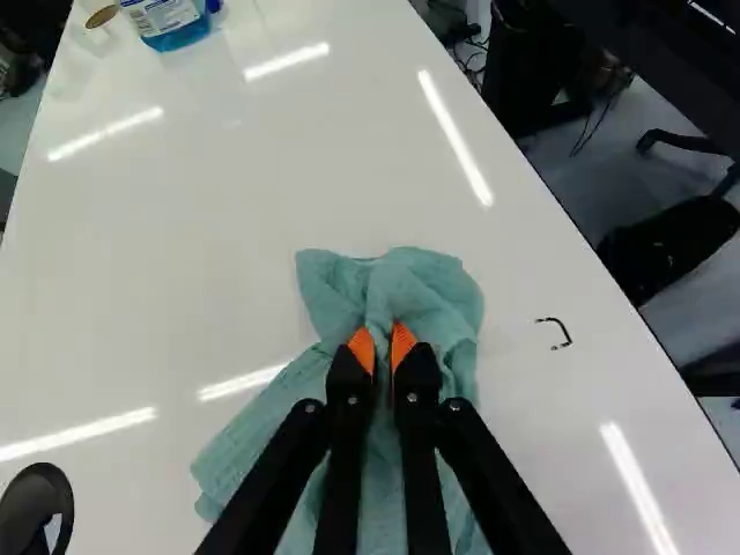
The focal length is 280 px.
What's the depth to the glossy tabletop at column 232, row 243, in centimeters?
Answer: Approximately 26.9cm.
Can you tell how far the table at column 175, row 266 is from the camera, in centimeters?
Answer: Approximately 26.7cm.
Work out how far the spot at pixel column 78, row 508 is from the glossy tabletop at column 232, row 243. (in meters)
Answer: Approximately 0.245m.
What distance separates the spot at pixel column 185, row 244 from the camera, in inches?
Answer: Approximately 10.8in.
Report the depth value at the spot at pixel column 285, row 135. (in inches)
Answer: Approximately 12.3in.
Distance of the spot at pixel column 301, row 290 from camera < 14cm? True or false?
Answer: False.
